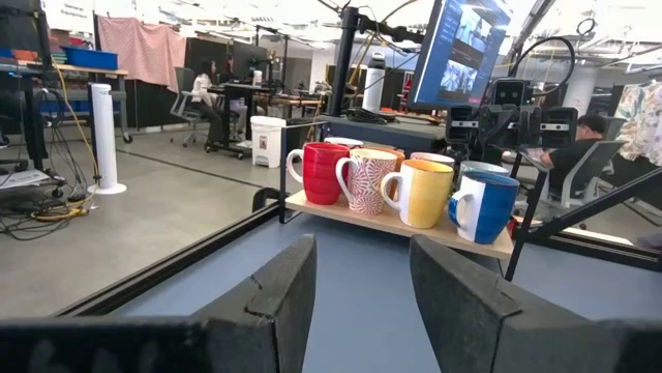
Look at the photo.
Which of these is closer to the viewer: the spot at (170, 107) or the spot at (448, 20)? the spot at (448, 20)
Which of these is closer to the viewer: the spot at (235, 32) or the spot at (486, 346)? the spot at (486, 346)
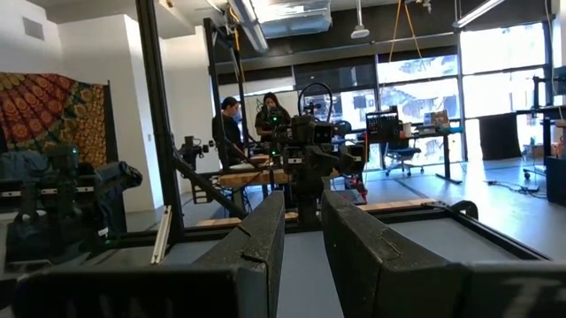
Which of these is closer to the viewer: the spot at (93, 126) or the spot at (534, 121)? the spot at (93, 126)
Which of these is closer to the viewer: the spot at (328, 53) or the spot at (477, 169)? the spot at (477, 169)
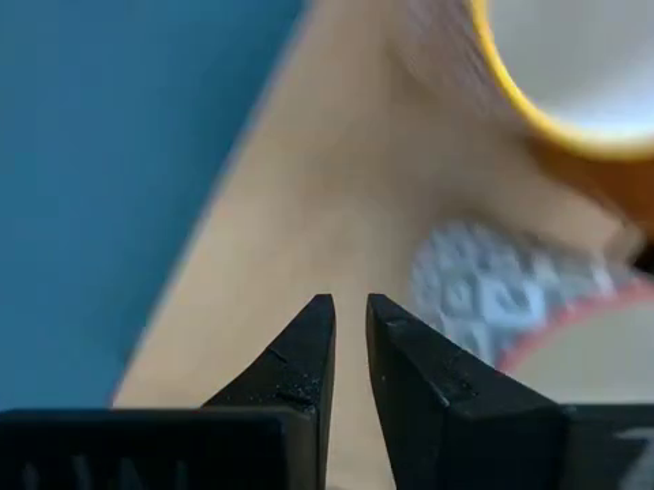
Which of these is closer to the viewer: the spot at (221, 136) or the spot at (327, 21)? the spot at (327, 21)
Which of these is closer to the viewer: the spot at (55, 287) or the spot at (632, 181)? the spot at (632, 181)
